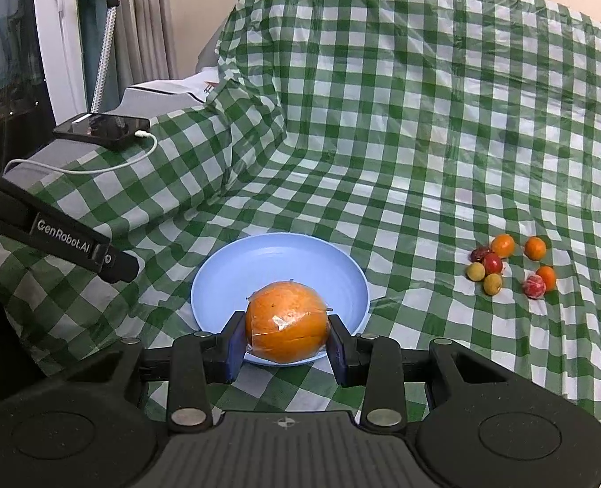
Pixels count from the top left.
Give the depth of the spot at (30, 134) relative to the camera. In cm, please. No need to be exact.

111 cm

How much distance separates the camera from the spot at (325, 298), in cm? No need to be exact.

38 cm

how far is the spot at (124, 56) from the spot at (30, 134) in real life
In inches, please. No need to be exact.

33 in

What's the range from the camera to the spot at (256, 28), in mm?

614 mm

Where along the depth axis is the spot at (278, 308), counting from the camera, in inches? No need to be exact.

5 in

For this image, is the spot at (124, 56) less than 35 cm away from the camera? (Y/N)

N

